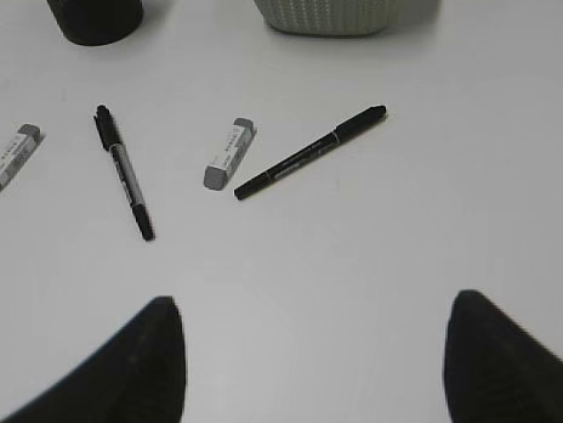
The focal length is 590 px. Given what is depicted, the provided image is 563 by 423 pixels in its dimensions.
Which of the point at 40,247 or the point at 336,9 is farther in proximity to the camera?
the point at 336,9

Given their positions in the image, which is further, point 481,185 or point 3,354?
point 481,185

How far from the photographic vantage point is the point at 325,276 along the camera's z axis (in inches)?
15.36

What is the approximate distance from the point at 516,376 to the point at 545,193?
1.175 feet

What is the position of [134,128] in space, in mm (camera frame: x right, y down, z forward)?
(-117, -66, 488)

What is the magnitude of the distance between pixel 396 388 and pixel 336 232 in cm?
11.4

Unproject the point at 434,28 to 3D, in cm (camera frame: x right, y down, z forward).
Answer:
(13.5, -16.0, 51.9)

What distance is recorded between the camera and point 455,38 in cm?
50.9

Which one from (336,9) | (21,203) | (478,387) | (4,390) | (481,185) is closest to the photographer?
(478,387)

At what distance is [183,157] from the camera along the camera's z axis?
0.464m

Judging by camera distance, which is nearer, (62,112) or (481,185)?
(481,185)

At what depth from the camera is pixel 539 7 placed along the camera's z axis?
0.520 metres

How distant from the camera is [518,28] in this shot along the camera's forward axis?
0.508 metres

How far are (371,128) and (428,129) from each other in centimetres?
4.4

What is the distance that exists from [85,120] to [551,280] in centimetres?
37.2

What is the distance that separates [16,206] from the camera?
1.489 feet

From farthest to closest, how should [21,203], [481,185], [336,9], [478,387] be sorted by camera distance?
[336,9] → [21,203] → [481,185] → [478,387]

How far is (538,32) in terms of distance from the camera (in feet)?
1.647

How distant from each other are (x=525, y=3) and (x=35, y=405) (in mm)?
551

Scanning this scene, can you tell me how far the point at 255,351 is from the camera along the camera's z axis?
366 mm

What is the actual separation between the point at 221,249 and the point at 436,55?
250 millimetres

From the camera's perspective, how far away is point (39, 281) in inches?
16.29

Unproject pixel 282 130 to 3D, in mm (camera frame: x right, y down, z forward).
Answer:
(1, -63, 469)
